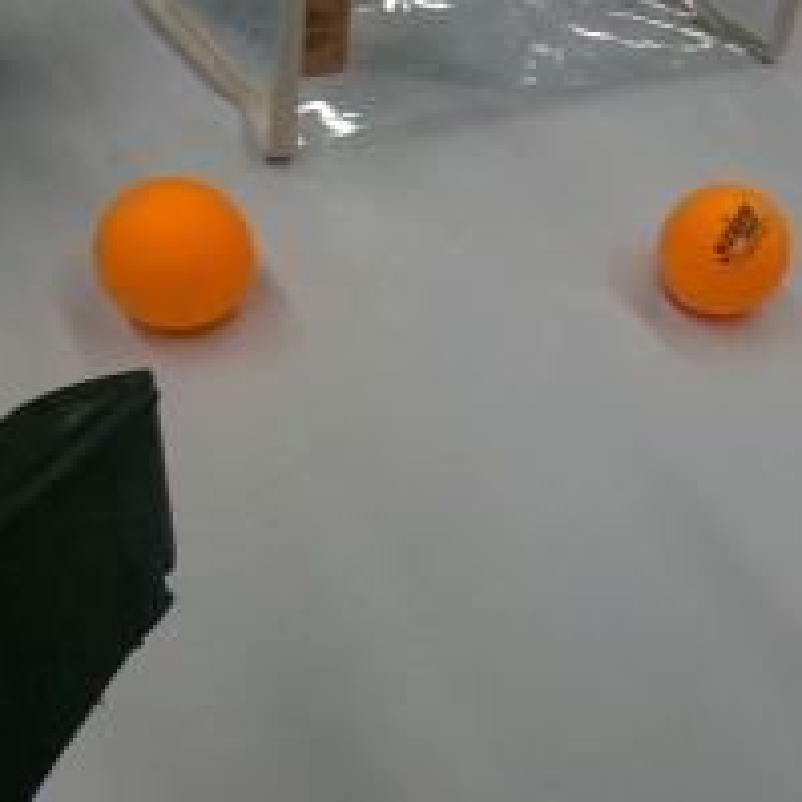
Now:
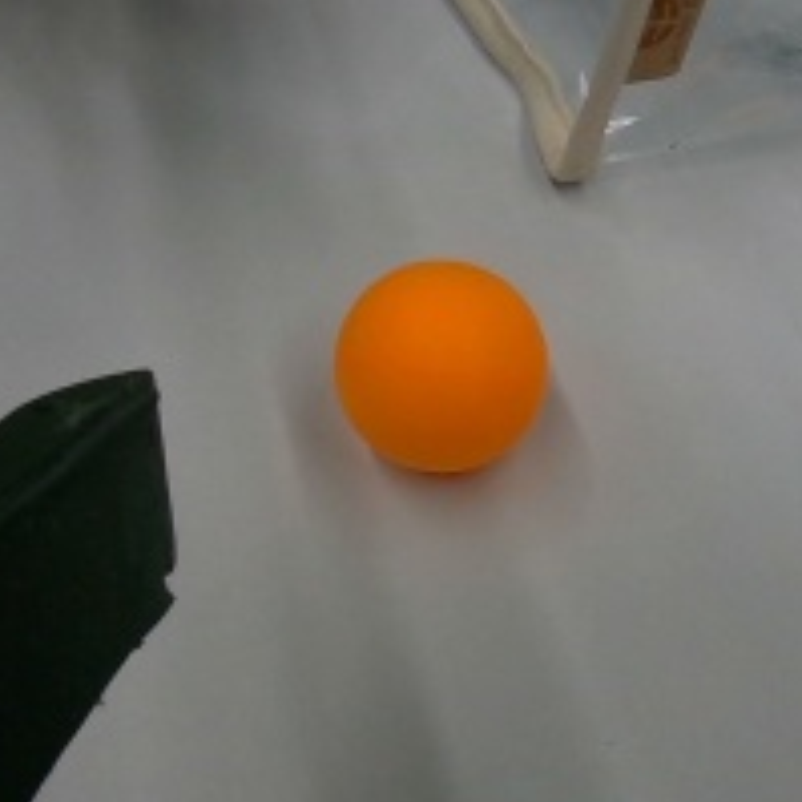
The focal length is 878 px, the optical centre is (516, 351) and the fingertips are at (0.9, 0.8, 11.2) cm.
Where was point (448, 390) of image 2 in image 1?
[176, 257]
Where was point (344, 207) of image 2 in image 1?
[104, 190]
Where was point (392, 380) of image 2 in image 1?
[135, 256]
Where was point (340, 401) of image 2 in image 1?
[100, 284]
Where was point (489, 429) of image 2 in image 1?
[215, 293]
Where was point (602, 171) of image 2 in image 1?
[304, 149]
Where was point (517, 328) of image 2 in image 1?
[230, 222]
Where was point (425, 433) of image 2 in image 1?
[165, 297]
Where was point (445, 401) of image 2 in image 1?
[175, 265]
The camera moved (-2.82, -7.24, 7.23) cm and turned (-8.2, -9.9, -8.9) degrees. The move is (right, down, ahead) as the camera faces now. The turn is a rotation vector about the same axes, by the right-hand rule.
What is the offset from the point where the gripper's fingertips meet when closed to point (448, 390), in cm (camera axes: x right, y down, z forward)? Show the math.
In image 1: (176, 257)
Lens distortion: small
Without the rotation = (176, 257) rotated by (8.2, 9.9, 8.9) degrees = (361, 96)
Shift in y = 96 - 390 = -294 px
Pixels from centre = 96 - 351 = -255 px
Depth = (focal length * move down - pixels from centre * move ahead) / shift = (878 * (-7.24) - (-255) * 7.23) / (-294) = (-6356.72 - (-1843.65)) / (-294) = -4513.07 / (-294) = 15.4 cm
Right of the camera = (x - centre x) * depth / focal length = (448 - 516) * 15.4 / 878 = -1.2 cm
Down from the camera = (y - centre y) * depth / focal length = (390 - 351) * 15.4 / 878 = 0.7 cm
From the fingertips = (right, down, depth) - fingertips = (-1.2, 0.7, 15.4) - (0.9, 0.8, 11.2) = (-2.1, -0.1, 4.2) cm
Between the fingers? no
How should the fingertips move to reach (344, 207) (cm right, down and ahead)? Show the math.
In image 1: (104, 190)
Lens distortion: small
Without the rotation = (104, 190) rotated by (8.2, 9.9, 8.9) degrees = (302, 20)
Shift in y = 20 - 207 = -187 px
Pixels from centre = 20 - 351 = -331 px
Depth = (focal length * move down - pixels from centre * move ahead) / shift = (878 * (-7.24) - (-331) * 7.23) / (-187) = (-6356.72 - (-2393.13)) / (-187) = -3963.59 / (-187) = 21.2 cm
Right of the camera = (x - centre x) * depth / focal length = (344 - 516) * 21.2 / 878 = -4.2 cm
Down from the camera = (y - centre y) * depth / focal length = (207 - 351) * 21.2 / 878 = -3.5 cm
From the fingertips = (right, down, depth) - fingertips = (-4.2, -3.5, 21.2) - (0.9, 0.8, 11.2) = (-5.1, -4.3, 10.0) cm
Between the fingers? no
